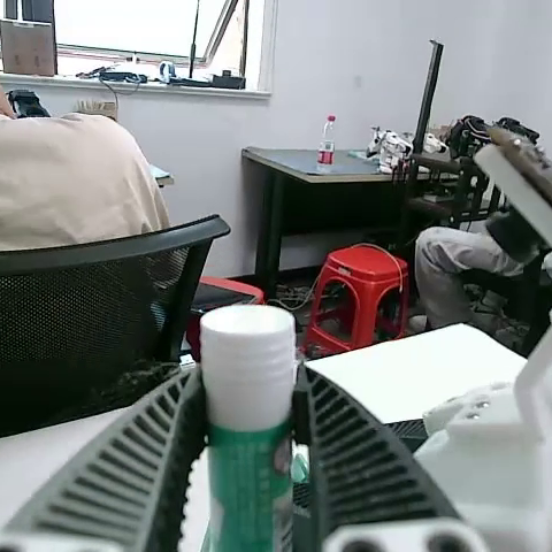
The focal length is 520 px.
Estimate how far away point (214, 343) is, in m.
0.117
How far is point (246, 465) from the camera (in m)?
0.116
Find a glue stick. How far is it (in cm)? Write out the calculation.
Position in the image: (247, 339)
Endpoints: (208, 428), (290, 428)
Size in the image = 290 - 208 = 82 px
True size: about 1.9 cm
Depth = focal length * true size / size in the image = 520 * 1.9 / 82 = 12.0 cm
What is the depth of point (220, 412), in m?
0.118
